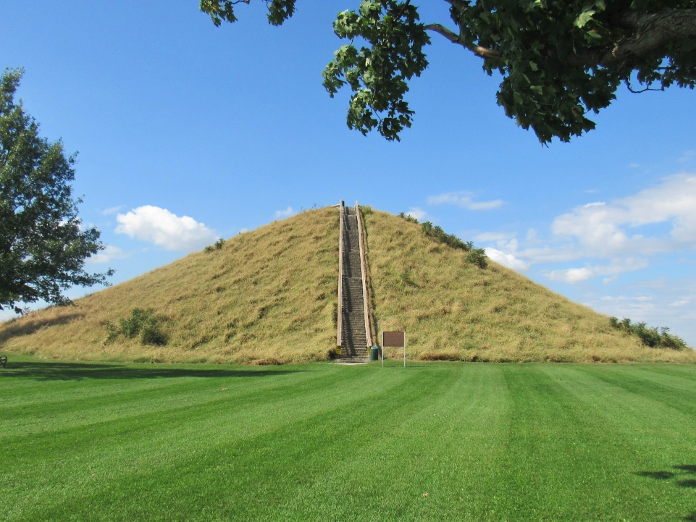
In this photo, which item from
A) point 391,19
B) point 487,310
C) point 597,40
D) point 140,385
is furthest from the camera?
point 487,310

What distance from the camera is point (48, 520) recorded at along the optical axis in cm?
515

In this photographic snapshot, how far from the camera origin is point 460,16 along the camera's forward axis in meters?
5.91

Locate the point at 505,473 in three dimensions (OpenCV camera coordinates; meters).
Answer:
(2.18, 2.94, 7.01)

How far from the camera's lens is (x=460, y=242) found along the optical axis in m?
52.8

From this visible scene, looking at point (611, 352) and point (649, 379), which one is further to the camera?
point (611, 352)

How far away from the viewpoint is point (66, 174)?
24.9m

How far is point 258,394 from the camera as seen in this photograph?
14.5 m

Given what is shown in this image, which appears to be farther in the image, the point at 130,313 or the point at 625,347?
the point at 130,313

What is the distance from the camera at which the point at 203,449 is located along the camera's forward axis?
25.7 feet

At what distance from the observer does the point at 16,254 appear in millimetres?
22820

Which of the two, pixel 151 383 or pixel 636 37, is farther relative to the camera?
pixel 151 383

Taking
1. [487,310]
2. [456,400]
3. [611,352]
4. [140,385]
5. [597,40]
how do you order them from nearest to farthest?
[597,40]
[456,400]
[140,385]
[611,352]
[487,310]

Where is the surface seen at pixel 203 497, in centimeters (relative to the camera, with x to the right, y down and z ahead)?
(-172, 282, 586)

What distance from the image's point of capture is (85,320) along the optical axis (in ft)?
142

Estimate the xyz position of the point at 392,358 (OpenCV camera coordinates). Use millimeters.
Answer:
(2741, 6138, 31351)

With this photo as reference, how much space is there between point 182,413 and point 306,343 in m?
22.5

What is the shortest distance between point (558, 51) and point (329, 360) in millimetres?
27288

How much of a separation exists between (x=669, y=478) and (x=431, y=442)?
11.1 feet

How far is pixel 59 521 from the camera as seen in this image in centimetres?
511

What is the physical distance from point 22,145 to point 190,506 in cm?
2391

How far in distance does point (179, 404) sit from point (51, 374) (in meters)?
12.1

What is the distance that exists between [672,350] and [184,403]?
33911 mm
